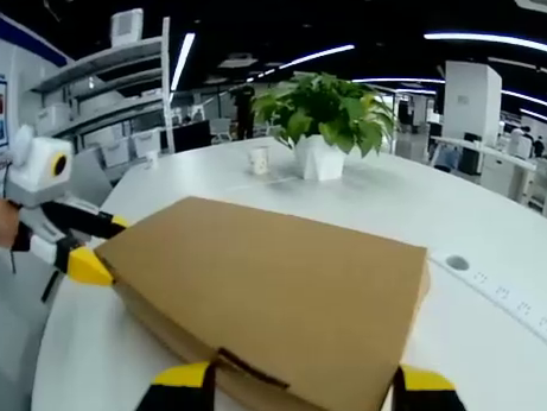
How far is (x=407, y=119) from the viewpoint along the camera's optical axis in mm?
5207

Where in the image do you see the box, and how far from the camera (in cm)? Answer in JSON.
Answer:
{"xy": [277, 290], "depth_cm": 13.5}

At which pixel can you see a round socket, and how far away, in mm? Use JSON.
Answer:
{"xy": [455, 264], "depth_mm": 288}

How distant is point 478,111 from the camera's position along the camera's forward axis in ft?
10.971

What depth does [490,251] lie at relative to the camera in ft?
1.009

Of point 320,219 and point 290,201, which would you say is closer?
point 320,219

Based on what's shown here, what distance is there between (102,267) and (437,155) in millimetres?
3946

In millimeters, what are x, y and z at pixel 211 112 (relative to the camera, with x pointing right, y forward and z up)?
(-1669, 6246, 2537)

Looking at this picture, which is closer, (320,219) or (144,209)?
(320,219)

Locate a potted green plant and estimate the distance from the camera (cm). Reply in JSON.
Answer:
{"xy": [324, 117], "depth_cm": 57.3}

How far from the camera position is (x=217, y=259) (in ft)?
0.556

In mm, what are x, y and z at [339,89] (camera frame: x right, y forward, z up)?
(154, 560, 295)

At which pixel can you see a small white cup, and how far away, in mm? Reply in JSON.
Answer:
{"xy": [259, 160], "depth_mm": 767}

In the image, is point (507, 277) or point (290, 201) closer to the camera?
point (507, 277)

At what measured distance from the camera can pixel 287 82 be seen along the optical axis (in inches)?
21.73

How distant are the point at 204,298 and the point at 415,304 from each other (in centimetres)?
12.3

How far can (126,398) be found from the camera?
14.4cm

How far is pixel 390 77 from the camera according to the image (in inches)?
204.94

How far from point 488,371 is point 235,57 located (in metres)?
6.431

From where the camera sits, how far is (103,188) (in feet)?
4.195

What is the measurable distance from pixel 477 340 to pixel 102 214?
0.456 m

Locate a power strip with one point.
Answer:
[514, 307]
